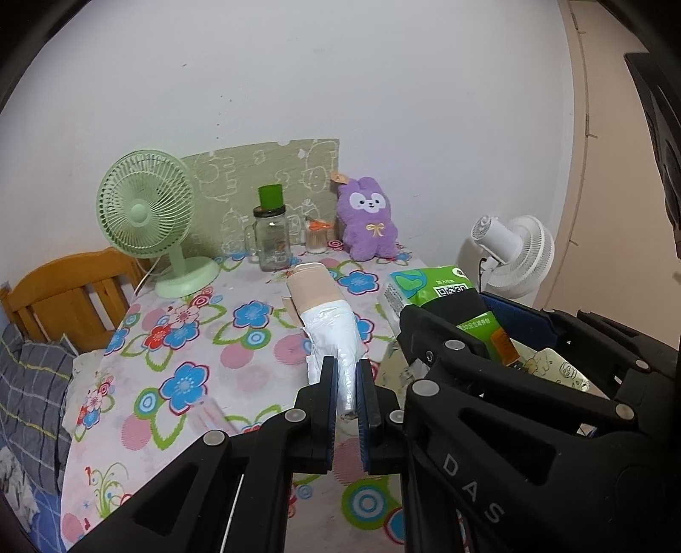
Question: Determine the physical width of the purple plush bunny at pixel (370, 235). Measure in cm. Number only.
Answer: 11.4

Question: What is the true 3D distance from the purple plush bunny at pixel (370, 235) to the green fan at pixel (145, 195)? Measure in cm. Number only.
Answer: 47.6

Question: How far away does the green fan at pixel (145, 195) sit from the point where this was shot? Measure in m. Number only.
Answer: 0.327

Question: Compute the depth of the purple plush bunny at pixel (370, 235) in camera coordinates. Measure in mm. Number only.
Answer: 585

